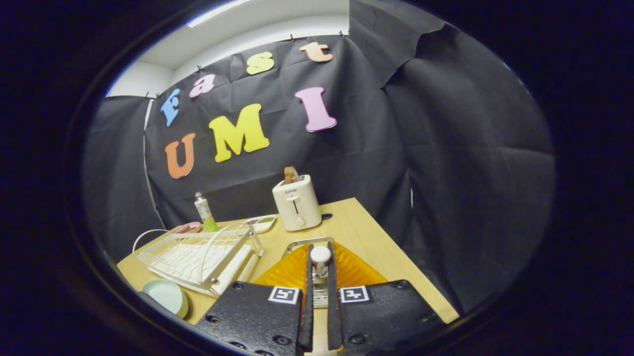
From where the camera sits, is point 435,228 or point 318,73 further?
point 318,73

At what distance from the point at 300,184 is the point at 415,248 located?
2.767 feet

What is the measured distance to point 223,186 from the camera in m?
0.745

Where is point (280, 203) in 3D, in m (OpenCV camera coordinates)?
(-0.118, 0.072, 0.447)

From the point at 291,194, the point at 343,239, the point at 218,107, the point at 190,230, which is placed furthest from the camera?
the point at 218,107

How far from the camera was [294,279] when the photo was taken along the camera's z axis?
82mm

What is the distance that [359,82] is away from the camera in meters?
0.716

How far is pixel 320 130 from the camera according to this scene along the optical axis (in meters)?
0.761

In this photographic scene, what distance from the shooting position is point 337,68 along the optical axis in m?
0.698

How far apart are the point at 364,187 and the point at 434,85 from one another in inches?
25.48

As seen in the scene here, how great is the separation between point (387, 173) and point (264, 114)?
0.732 metres

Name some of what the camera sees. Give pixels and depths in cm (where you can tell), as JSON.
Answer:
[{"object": "cream toaster", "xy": [297, 202], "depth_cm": 44.7}, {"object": "small white tray", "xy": [261, 223], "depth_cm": 56.2}, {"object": "plate", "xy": [169, 295]}, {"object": "spoon", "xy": [320, 256], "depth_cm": 10.7}, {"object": "pink dish", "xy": [187, 228]}, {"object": "wooden counter", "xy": [366, 237], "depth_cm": 33.2}]

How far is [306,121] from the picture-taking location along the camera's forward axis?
752mm

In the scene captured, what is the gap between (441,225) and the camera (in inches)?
21.01

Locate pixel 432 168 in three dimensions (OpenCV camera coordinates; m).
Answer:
(0.473, -0.068, 0.562)

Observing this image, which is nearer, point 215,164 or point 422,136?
point 422,136

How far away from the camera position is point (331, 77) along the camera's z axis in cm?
71.0

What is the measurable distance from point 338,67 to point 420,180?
857 mm
